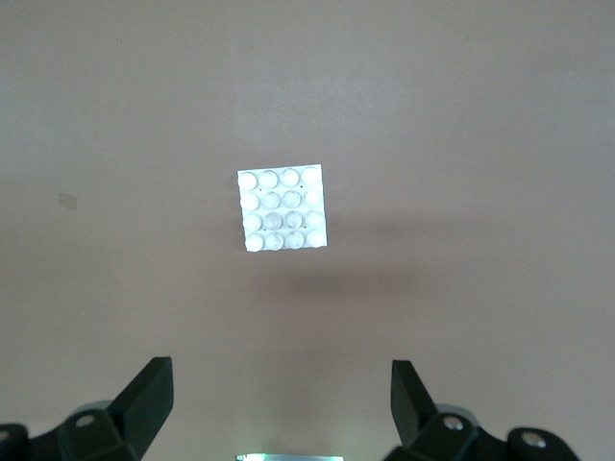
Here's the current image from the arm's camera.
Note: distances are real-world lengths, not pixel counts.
Distance, the point at [456, 288] to the point at [90, 140]? Answer in a sentence.
Answer:
From the point at [456, 288] to the point at [90, 140] it is 62cm.
Under 30cm from the camera, the point at [362, 380]?
Answer:
no
So how far away from us is the point at [298, 167] in this picture? Answer in a sentence.
Answer:
The distance from the camera to the point at [298, 167] comes out to 56cm.
How far is the point at [328, 117] located from the point at [362, 380]? Answer in a sentence.
Answer:
The direct distance between the point at [328, 117] and the point at [362, 380] works out to 44cm.
What's the range from the camera to the point at [328, 117]? Answer in a sentence.
Answer:
The distance between the lens and the point at [328, 117] is 55cm.
Estimate, in the real 3D scene, the distance from the point at [298, 167] to the point at [251, 250]. Answer in a sentence.
Answer:
The straight-line distance between the point at [298, 167] and the point at [251, 250] is 15cm.
